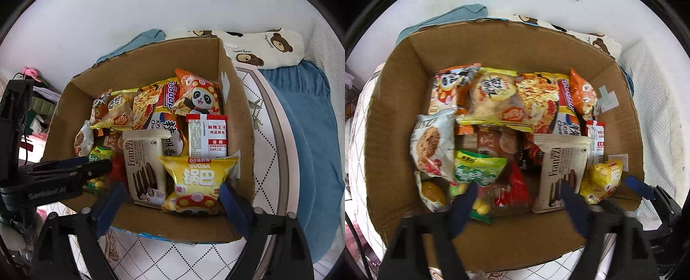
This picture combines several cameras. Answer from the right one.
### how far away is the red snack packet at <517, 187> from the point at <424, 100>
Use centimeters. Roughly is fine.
The distance of the point at <424, 100> from the red snack packet at <517, 187> is about 19 centimeters.

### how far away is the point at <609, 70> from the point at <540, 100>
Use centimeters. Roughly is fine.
The distance of the point at <540, 100> from the point at <609, 70> is about 15 centimeters.

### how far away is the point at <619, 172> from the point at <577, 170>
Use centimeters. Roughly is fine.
The distance of the point at <577, 170> from the point at <619, 172> is about 8 centimeters.

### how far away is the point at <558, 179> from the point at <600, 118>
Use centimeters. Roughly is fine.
The distance of the point at <600, 118> from the point at <558, 179> is about 15 centimeters.

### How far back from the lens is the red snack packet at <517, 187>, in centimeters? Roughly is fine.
The red snack packet at <517, 187> appears at a camera distance of 15 centimeters.

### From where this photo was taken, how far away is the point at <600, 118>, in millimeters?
The point at <600, 118> lies at roughly 213 millimeters from the camera.

